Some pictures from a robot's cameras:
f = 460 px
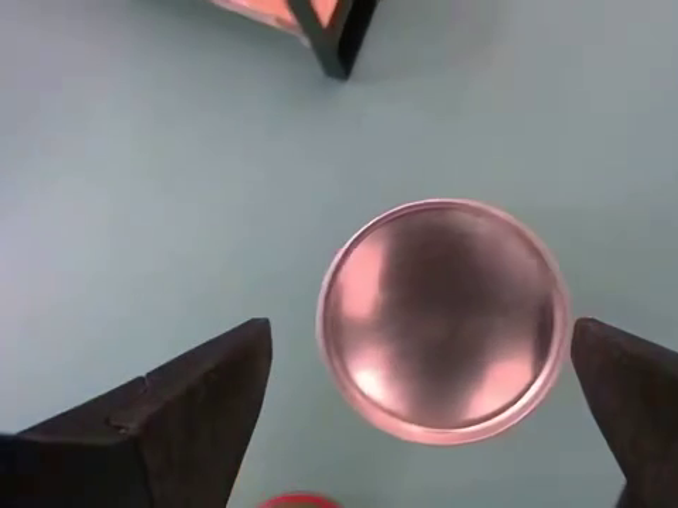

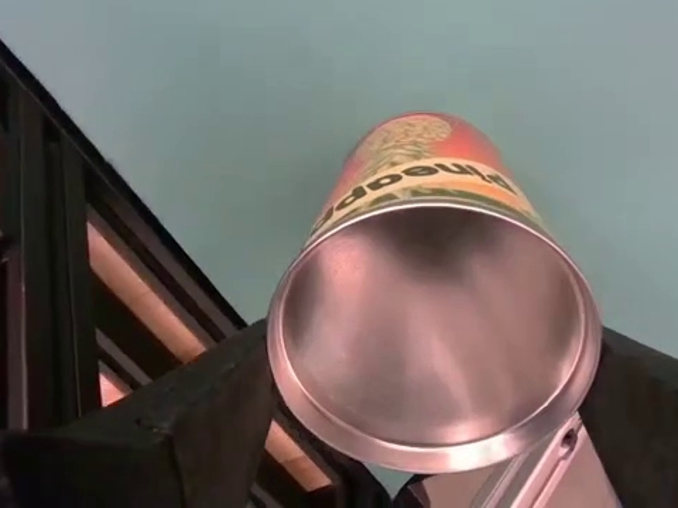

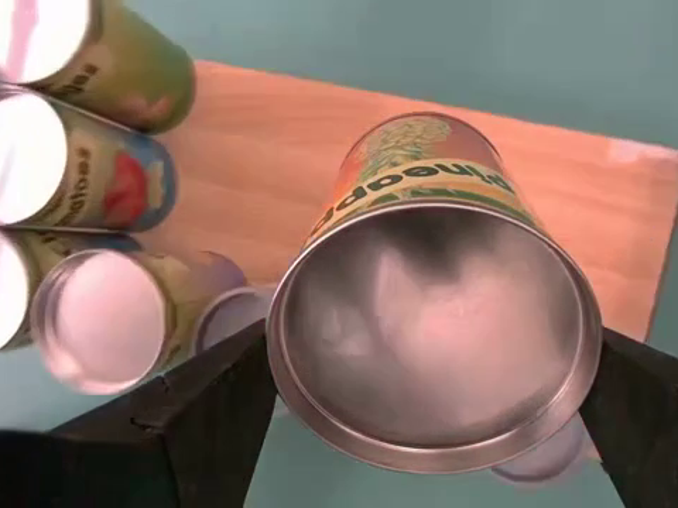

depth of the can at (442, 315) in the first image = 0.124 m
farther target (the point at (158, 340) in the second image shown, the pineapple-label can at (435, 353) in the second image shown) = The point at (158, 340) in the second image shown
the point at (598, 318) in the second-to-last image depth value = 0.082 m
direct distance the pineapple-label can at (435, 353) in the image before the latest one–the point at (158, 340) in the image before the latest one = 0.164 m
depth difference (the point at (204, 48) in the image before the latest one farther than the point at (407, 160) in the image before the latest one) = 0.060 m
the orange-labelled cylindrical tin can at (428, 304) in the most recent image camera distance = 0.102 m
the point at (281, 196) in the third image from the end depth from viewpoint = 0.223 m
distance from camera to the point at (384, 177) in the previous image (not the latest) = 0.096 m
